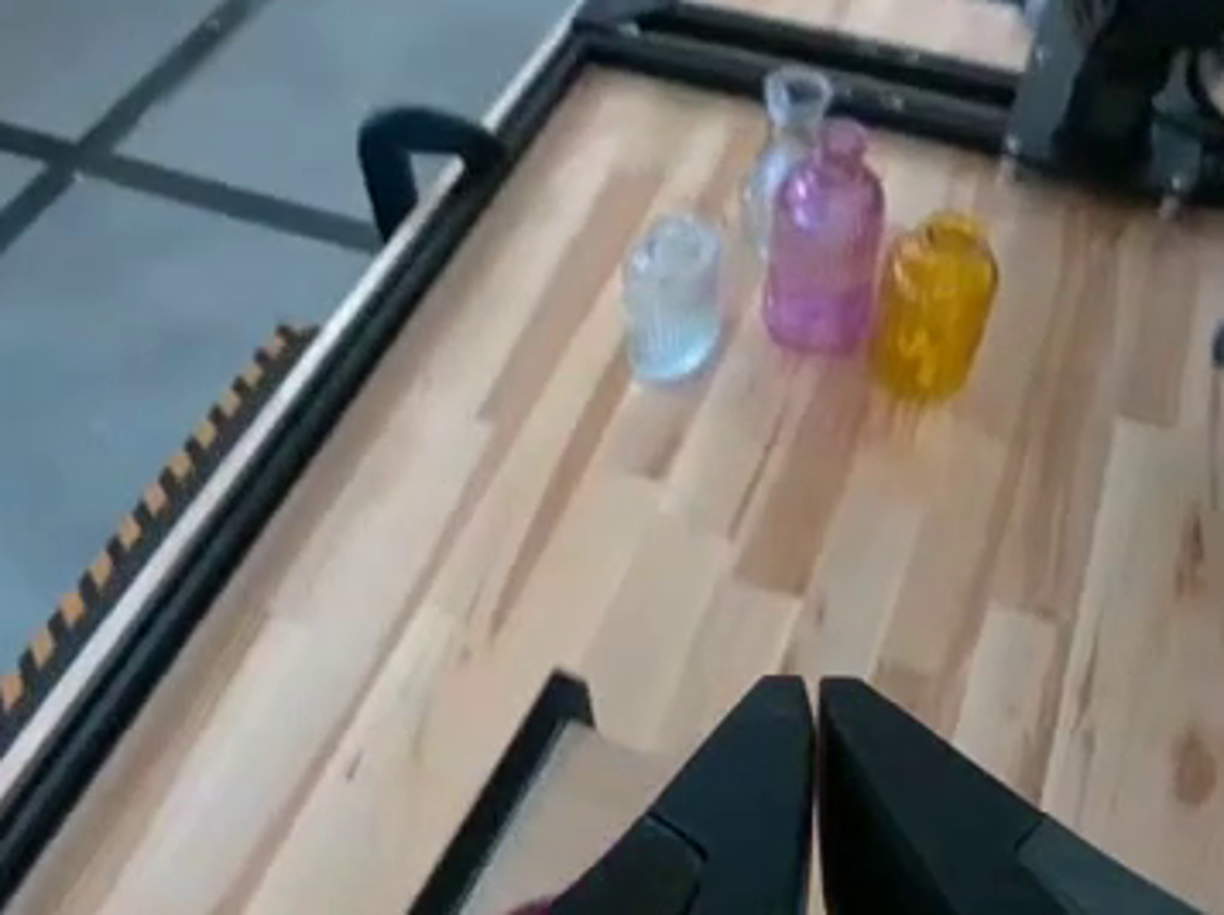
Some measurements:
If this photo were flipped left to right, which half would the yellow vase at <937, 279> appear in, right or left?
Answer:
Left
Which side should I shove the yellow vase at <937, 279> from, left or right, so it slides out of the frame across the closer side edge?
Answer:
Left
